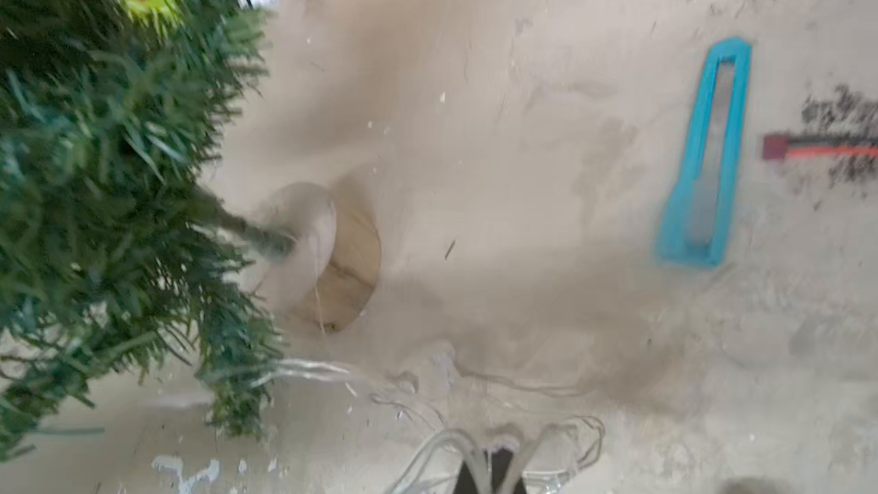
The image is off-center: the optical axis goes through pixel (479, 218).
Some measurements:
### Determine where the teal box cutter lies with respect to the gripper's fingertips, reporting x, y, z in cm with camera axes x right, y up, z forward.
[10.9, 3.2, 14.9]

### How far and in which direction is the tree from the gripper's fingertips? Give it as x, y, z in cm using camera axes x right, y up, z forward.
[-13.4, 7.9, 3.9]

